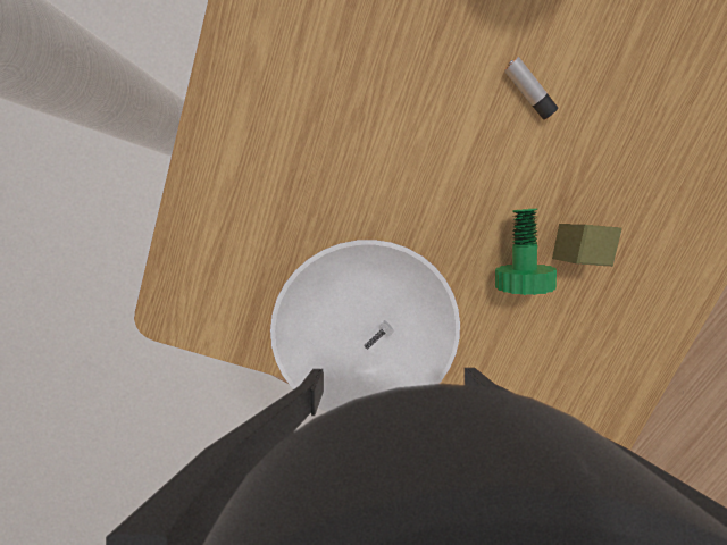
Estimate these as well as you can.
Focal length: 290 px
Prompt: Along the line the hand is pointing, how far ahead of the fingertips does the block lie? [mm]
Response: 51 mm.

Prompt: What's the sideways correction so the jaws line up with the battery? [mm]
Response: 95 mm to the right.

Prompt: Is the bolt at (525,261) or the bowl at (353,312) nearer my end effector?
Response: The bowl.

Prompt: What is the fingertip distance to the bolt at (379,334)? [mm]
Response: 66 mm.

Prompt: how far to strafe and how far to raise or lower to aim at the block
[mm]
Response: 136 mm to the right; 74 mm up.

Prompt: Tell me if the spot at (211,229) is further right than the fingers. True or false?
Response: False.

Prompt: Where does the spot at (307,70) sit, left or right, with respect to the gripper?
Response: Left.

